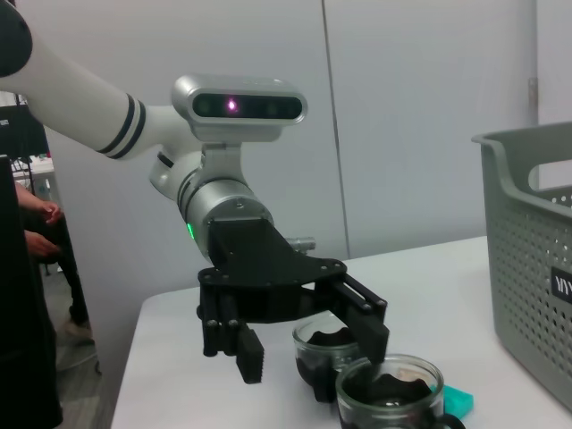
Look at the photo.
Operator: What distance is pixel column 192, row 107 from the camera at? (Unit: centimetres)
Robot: Depth: 39 centimetres.
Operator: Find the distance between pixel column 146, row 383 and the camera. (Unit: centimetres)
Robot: The camera is 54 centimetres from pixel column 146, row 383.
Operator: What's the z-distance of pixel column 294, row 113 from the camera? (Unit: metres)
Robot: I'd say 0.42 metres.
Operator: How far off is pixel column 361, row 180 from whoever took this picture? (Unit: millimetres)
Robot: Approximately 842 millimetres.
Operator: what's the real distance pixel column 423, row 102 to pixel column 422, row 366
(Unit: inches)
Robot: I get 20 inches.
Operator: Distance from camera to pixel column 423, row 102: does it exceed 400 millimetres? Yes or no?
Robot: Yes.
